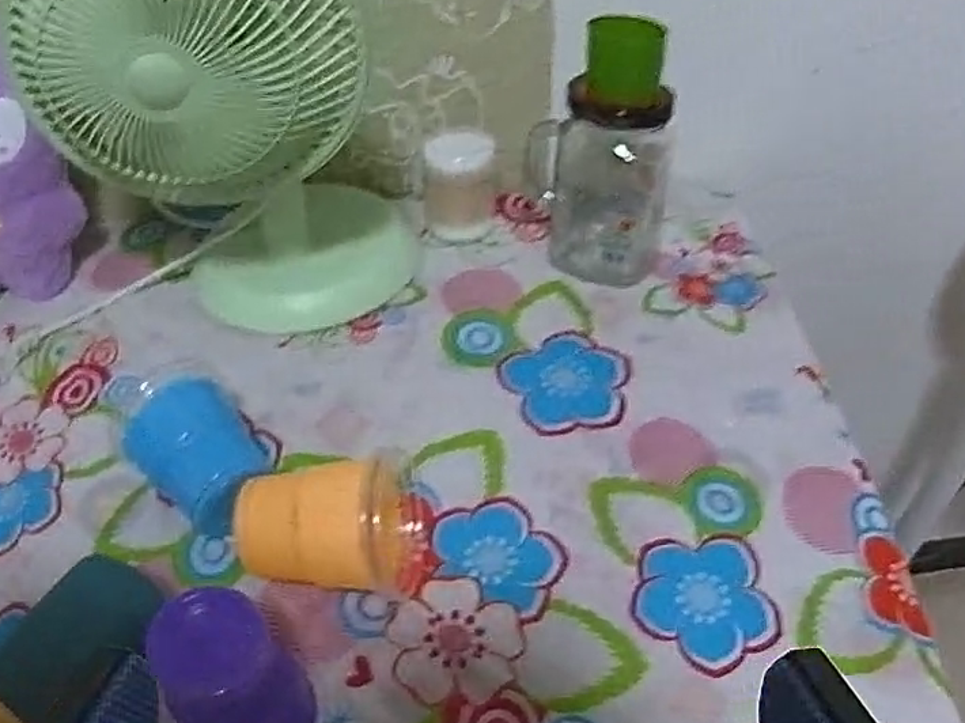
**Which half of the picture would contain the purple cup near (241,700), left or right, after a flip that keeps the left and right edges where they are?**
left

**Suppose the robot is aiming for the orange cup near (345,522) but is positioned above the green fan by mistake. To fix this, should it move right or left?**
right

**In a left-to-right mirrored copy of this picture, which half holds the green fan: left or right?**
right

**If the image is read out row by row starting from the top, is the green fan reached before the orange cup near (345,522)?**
yes

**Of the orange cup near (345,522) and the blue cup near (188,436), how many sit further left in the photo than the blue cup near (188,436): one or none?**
none

